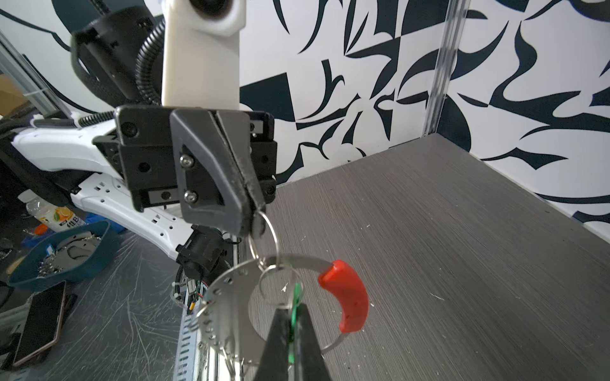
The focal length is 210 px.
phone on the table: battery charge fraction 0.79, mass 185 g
How far does the camera sit from the spot at pixel (354, 247)? Use inches.
Answer: About 20 inches
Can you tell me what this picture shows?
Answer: A white and black robot arm's gripper holds a ring attached to a round, pale object with a red part over a grey tabletop, with black-and-white patterned panels behind.
Estimate the real-world distance between the point at (296, 292) and the spot at pixel (168, 74). Use inches.
Answer: About 5 inches
Is the spot at pixel (181, 120) nearer than 7 inches to the camera or not? (Y/N)
Answer: Y
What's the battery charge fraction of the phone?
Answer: It's 0.79.
Depth-wise, which is further back, the spot at pixel (168, 74) or the point at (296, 292)?
Answer: The spot at pixel (168, 74)
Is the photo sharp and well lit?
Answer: It's lit well enough to see most things clearly, though the left side is darker.
